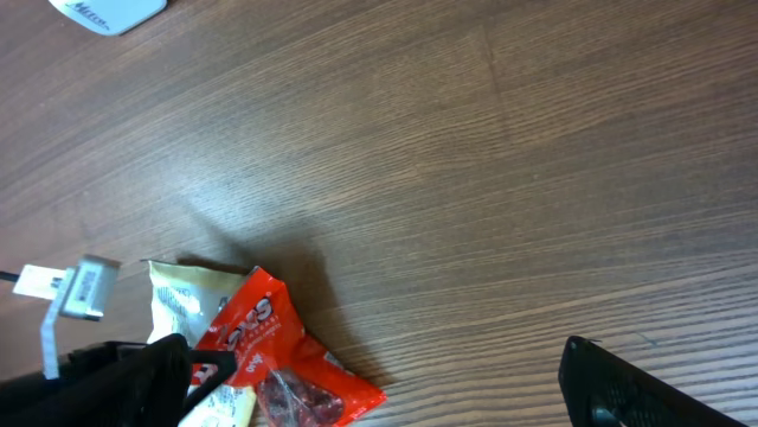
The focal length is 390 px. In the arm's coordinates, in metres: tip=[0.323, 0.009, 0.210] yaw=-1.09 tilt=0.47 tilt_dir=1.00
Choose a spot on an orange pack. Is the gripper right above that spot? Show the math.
Orange pack: pixel (312, 393)
Going straight down, the gripper lands at: (443, 250)
Error right in the picture ~ -0.098 m
Error up in the picture ~ -0.111 m
Picture right, in the arm's axes = (cos(yaw), sin(yaw)) = (cos(-1.09), sin(-1.09)) = (0.462, -0.887)
Picture up, in the arm's axes = (-sin(yaw), cos(yaw)) = (0.887, 0.462)
Move = error right * picture right + error up * picture up = -0.098 * (0.462, -0.887) + (-0.111) * (0.887, 0.462) = (-0.144, 0.036) m
Target = tip + move = (0.323, 0.009) + (-0.144, 0.036) = (0.179, 0.045) m
Length of the move = sqrt((-0.144)**2 + 0.036**2) = 0.148 m
Lined up (within 0.02 m)? 0.148 >= 0.02, so no
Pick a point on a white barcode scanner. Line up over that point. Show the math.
White barcode scanner: pixel (101, 21)
Going straight down, the gripper lands at: (443, 250)
Error right in the picture ~ -0.325 m
Error up in the picture ~ 0.210 m
Picture right, in the arm's axes = (cos(yaw), sin(yaw)) = (cos(-1.09), sin(-1.09)) = (0.462, -0.887)
Picture up, in the arm's axes = (-sin(yaw), cos(yaw)) = (0.887, 0.462)
Move = error right * picture right + error up * picture up = -0.325 * (0.462, -0.887) + 0.210 * (0.887, 0.462) = (0.036, 0.385) m
Target = tip + move = (0.323, 0.009) + (0.036, 0.385) = (0.359, 0.394) m
Length of the move = sqrt(0.036**2 + 0.385**2) = 0.387 m
Lined up already (within 0.02 m)? 0.387 >= 0.02, so no
